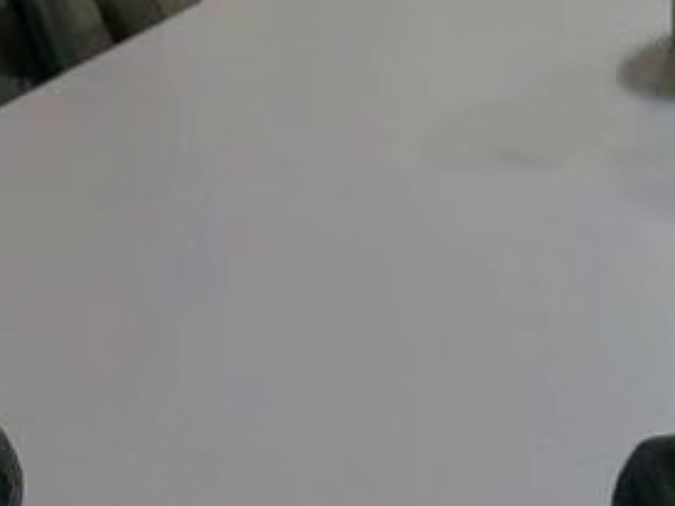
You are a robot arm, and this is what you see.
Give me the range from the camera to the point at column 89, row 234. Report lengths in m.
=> 0.47 m
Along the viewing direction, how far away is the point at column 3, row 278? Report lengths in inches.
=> 18 in
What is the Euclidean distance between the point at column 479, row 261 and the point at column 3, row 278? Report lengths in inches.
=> 9 in
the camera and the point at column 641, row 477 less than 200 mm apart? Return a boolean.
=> True
